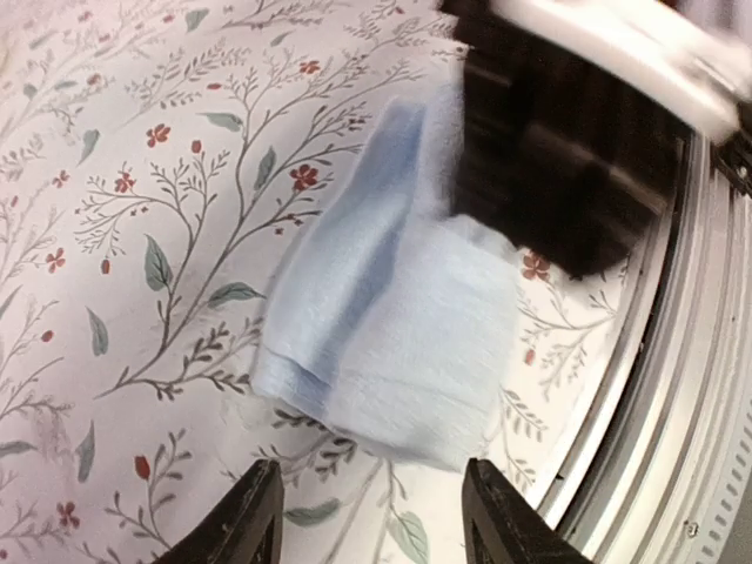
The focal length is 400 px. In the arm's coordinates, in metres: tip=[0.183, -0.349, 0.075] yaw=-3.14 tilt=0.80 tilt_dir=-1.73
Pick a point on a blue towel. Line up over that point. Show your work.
Blue towel: pixel (388, 340)
Where the gripper would land: (346, 452)
Error right in the image ≈ 0.007 m
Error up in the image ≈ 0.040 m
Image right, in the arm's axes = (cos(yaw), sin(yaw)) = (cos(-3.14), sin(-3.14)) = (-1.000, -0.002)
Image up, in the arm's axes = (-sin(yaw), cos(yaw)) = (0.002, -1.000)
Move = error right · image right + error up · image up = 0.007 · (-1.000, -0.002) + 0.040 · (0.002, -1.000) = (-0.007, -0.040) m
New position = tip + move = (0.183, -0.349) + (-0.007, -0.040) = (0.176, -0.389) m
Distance to move = √((-0.007)² + (-0.040)²) = 0.041 m
Lined up before the move (within 0.02 m)? 0.041 ≥ 0.02, so no
